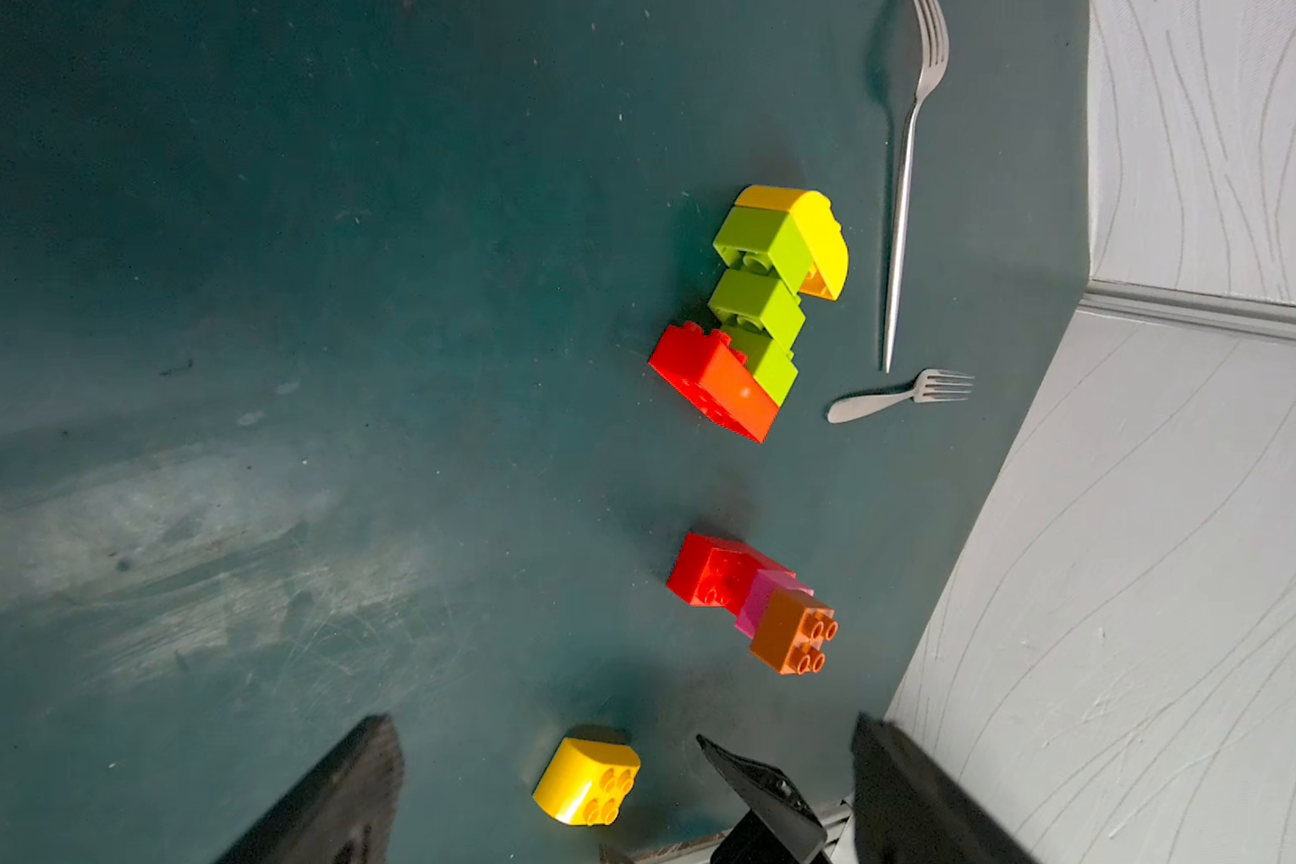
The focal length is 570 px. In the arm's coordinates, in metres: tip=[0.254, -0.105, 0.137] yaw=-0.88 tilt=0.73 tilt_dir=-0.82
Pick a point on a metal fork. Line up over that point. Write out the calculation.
Metal fork: at (930, 15)
Where the gripper would land: (363, 467)
Gap right in the picture: about 0.311 m
Gap up in the picture: about 0.147 m
Picture right, in the arm's axes = (cos(yaw), sin(yaw)) = (cos(-0.88), sin(-0.88)) = (0.637, -0.771)
Picture up, in the arm's axes = (-sin(yaw), cos(yaw)) = (0.771, 0.637)
Move = gap right * picture right + gap up * picture up = 0.311 * (0.637, -0.771) + 0.147 * (0.771, 0.637) = (0.311, -0.146) m
Goal = tip + move = (0.254, -0.105) + (0.311, -0.146) = (0.565, -0.251) m
Distance to move = sqrt(0.311^2 + (-0.146)^2) = 0.344 m
Lined up already (within 0.02 m)? 0.344 >= 0.02, so no
